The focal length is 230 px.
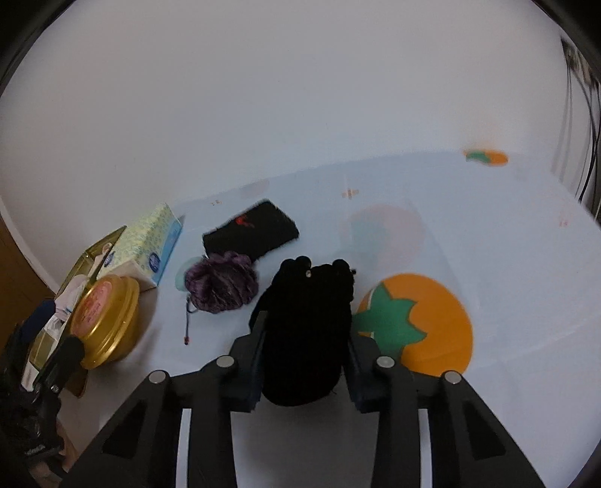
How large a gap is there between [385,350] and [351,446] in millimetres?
59

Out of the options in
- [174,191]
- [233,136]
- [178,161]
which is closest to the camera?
[233,136]

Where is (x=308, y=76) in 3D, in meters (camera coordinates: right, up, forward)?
(0.008, 0.237, 0.232)

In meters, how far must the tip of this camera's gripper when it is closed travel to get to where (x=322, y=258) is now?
0.075

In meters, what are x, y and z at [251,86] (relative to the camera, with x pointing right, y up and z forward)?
(-0.069, 0.234, 0.244)

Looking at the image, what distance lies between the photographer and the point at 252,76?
232 mm

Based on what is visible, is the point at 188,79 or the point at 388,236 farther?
the point at 188,79

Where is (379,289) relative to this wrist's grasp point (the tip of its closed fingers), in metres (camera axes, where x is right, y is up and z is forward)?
(0.052, 0.015, 0.024)

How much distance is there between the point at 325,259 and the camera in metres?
0.190

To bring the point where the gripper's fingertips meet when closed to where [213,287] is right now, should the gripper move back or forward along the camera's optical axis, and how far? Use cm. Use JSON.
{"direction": "forward", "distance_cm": 3.4}

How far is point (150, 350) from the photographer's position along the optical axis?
0.536 ft

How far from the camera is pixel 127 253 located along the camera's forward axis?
0.207 m

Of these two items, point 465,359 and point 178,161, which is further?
point 178,161

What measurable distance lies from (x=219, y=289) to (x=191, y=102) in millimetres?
291

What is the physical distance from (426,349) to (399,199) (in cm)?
16.3

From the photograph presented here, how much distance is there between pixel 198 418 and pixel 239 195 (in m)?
0.334

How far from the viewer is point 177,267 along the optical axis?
0.806ft

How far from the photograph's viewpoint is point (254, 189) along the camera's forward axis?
0.341m

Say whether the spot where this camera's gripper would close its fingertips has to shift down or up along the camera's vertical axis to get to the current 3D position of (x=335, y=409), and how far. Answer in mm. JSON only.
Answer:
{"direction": "down", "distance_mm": 45}

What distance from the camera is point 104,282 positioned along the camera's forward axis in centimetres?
17.8

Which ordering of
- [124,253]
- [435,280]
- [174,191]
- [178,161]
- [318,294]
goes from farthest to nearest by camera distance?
[174,191] > [178,161] > [124,253] > [435,280] > [318,294]

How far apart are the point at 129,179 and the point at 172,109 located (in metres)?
0.192

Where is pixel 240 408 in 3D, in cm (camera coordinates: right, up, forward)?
(-2.1, -5.2, 6.6)

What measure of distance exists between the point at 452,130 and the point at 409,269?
0.265 meters

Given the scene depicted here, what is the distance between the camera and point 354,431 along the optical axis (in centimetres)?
9.3

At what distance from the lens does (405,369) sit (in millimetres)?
70

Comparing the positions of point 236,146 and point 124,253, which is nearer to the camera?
point 124,253
